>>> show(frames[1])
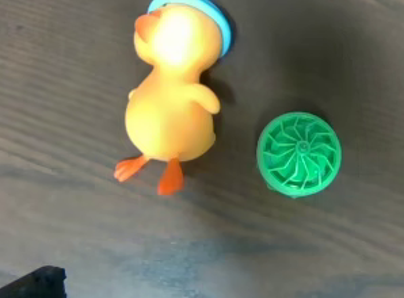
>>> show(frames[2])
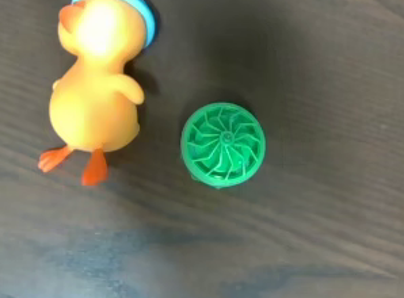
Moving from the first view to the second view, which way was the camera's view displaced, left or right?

right

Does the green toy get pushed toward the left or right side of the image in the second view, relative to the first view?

left

